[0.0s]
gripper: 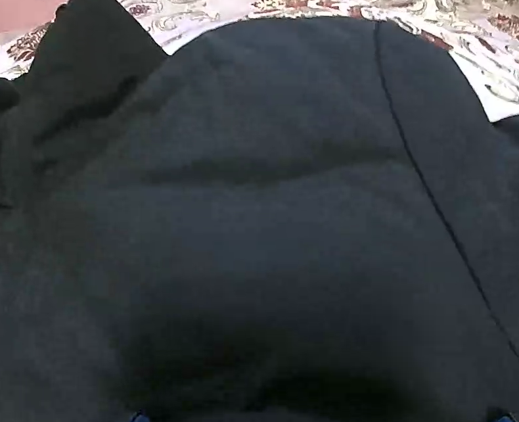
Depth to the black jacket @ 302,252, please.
124 millimeters
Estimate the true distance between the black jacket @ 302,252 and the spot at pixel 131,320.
59 millimeters
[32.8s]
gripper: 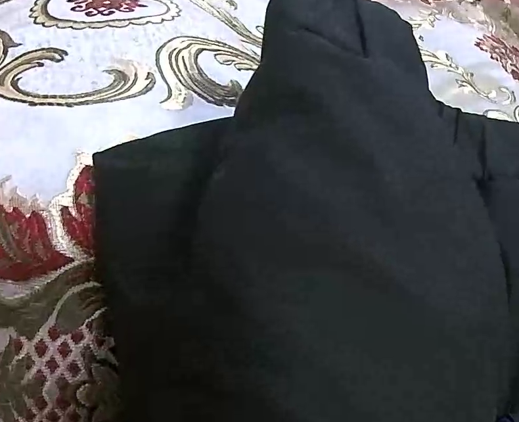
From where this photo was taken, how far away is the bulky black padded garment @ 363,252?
88 millimeters
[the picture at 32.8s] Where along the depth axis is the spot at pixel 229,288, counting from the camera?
83 millimeters
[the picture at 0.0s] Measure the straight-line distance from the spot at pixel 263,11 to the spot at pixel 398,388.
611 millimeters
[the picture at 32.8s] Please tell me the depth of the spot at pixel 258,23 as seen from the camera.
271 millimeters
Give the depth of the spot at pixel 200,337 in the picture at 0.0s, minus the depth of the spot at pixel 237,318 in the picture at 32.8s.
35 millimeters
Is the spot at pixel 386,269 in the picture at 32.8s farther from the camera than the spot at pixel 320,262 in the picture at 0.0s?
no
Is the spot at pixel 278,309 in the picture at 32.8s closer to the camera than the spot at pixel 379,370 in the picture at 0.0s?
yes
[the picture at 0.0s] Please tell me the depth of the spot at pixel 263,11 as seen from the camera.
587 millimeters
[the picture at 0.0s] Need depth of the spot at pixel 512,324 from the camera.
107 millimeters
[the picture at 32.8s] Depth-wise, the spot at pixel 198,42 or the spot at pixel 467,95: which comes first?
the spot at pixel 198,42
